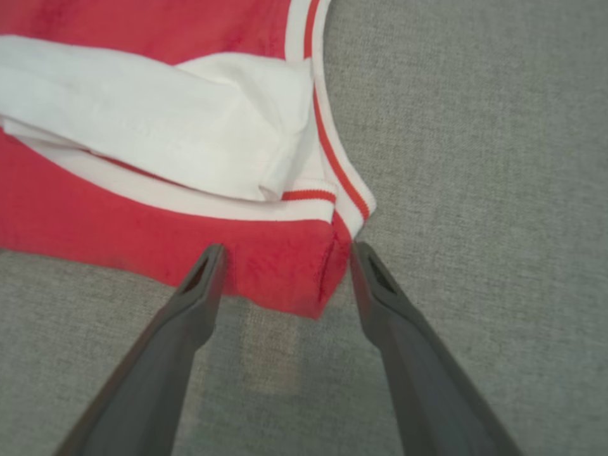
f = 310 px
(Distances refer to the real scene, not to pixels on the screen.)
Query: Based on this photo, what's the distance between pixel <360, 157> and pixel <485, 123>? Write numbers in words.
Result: Fifty-five millimetres
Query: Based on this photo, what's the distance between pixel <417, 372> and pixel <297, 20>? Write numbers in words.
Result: One hundred thirty-five millimetres
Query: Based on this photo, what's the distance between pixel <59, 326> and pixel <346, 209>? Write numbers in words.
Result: One hundred nineteen millimetres
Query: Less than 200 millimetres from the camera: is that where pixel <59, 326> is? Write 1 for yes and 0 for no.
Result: 1
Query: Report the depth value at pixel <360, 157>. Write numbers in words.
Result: One hundred thirty millimetres
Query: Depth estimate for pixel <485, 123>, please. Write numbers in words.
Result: One hundred thirty-six millimetres
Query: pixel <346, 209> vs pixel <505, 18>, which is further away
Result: Pixel <505, 18>
